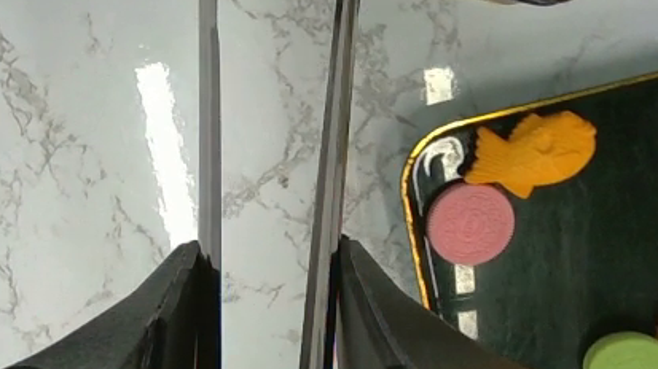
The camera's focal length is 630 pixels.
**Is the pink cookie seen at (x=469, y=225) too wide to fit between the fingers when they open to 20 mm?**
Yes.

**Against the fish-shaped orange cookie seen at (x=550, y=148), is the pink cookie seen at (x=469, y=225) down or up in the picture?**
Down.

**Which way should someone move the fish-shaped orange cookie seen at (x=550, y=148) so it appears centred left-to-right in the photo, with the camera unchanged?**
Left.

